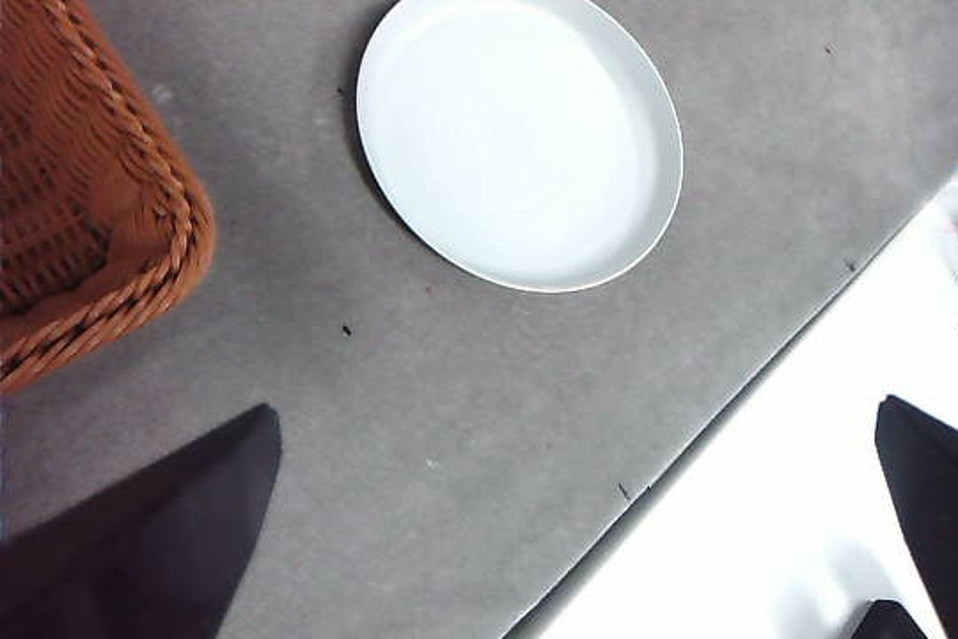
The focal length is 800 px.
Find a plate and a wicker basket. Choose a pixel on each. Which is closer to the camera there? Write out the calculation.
Plate: pixel (518, 121), depth ≈ 44.7 cm
Wicker basket: pixel (109, 236), depth ≈ 33.7 cm
Compare the depths: 33.7 < 44.7
Closer: wicker basket
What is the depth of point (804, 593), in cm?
43.4
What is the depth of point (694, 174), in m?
0.494
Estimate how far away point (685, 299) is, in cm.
46.2
